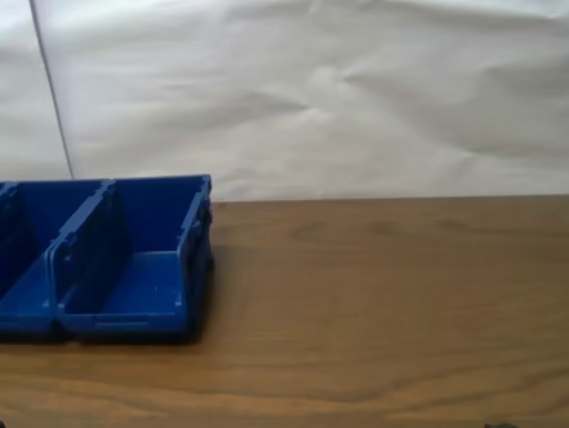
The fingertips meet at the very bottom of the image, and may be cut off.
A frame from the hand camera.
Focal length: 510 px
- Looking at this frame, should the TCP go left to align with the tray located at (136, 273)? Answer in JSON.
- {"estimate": true}
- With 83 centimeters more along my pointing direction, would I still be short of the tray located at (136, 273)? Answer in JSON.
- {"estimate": false}
